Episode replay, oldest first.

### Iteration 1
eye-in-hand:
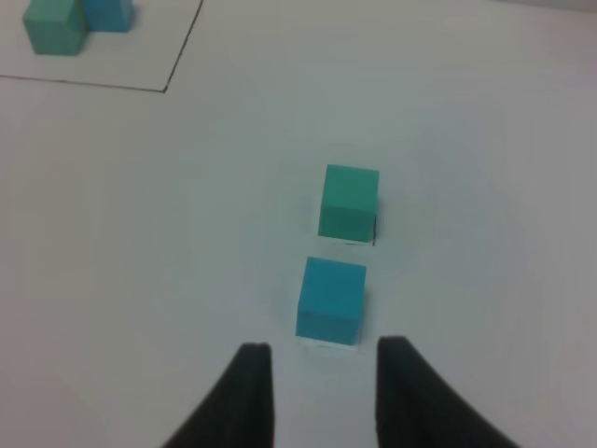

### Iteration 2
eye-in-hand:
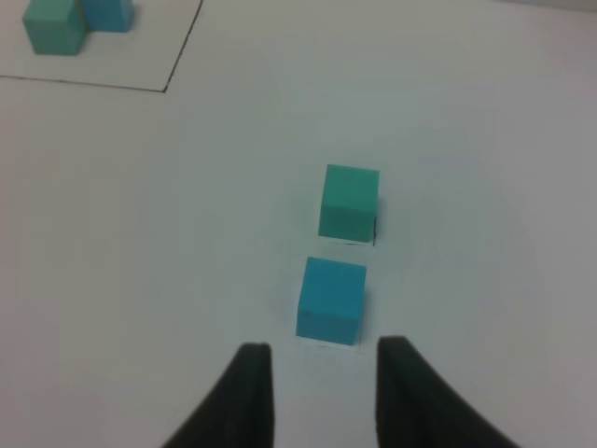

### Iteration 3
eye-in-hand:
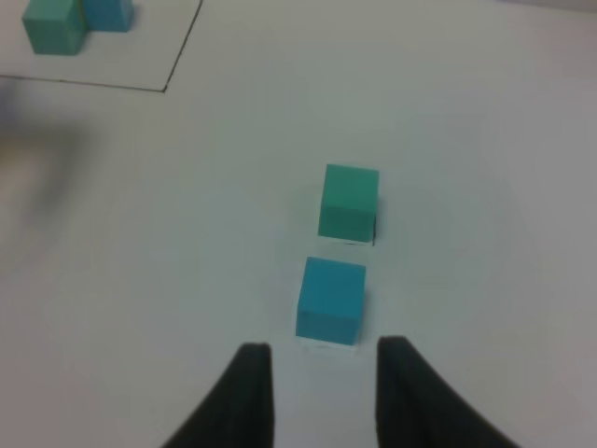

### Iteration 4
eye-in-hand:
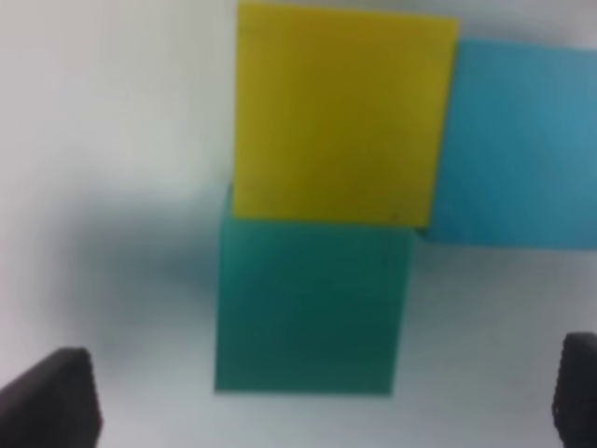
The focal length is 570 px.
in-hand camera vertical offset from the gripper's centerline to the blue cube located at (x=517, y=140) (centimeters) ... 4.4 up
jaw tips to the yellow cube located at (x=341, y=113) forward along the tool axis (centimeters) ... 1.2
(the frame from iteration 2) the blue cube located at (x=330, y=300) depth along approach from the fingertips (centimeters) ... 21.6
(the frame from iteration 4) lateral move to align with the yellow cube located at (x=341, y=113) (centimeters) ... 0.6 to the right
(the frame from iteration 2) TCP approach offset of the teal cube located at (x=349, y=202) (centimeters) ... 28.8
